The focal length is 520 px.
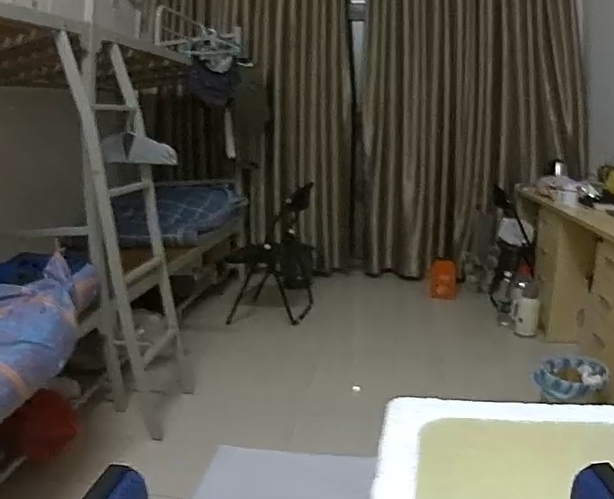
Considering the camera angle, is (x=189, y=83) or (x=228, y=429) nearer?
(x=228, y=429)

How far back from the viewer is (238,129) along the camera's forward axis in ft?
11.183

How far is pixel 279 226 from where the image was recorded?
10.155 feet

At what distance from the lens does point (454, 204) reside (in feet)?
11.942

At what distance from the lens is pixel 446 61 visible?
3.452 meters

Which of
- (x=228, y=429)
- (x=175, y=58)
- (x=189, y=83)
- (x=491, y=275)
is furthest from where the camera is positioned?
(x=491, y=275)

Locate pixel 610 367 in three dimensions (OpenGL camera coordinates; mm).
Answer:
(1153, -424, -1698)

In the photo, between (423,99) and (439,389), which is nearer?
(439,389)

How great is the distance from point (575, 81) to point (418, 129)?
1.243 m

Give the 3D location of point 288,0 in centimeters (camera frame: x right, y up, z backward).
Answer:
(-17.1, 184.9, -353.6)

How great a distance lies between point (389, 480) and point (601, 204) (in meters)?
2.792

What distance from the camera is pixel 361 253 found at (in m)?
3.913

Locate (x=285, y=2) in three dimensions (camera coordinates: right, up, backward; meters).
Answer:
(-0.189, 1.831, -3.544)

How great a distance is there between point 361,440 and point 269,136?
8.384 ft

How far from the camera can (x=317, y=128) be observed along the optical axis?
3.702 meters

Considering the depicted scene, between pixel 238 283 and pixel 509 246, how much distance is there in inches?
71.03

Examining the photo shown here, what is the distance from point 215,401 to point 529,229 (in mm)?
2142

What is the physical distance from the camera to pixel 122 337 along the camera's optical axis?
1.961 meters

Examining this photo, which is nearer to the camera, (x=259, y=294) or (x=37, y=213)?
(x=37, y=213)

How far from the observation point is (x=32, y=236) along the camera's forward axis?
6.124 ft

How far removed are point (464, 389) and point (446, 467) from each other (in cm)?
198.5

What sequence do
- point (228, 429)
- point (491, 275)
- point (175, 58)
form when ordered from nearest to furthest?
1. point (228, 429)
2. point (175, 58)
3. point (491, 275)

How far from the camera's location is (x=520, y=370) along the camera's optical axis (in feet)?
7.340
